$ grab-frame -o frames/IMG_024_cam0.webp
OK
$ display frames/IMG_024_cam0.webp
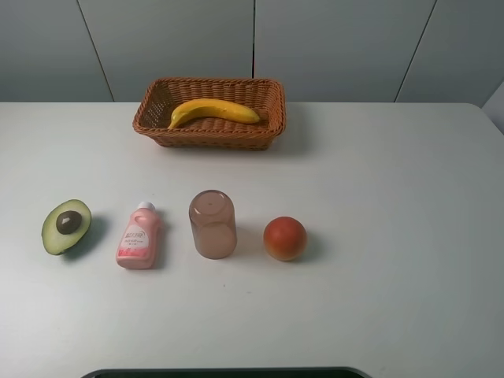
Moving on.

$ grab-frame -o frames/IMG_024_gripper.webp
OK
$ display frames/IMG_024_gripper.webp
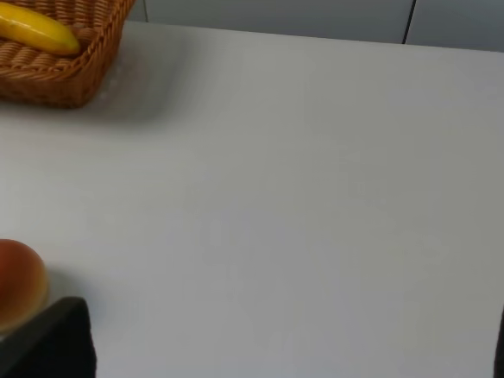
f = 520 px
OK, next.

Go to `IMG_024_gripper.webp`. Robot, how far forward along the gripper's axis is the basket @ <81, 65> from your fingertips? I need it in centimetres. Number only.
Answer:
39.5
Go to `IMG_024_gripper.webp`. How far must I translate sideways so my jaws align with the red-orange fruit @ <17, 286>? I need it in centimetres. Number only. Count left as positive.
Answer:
16.7
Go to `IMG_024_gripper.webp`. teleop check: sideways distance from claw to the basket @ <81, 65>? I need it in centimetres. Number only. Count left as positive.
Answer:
17.1
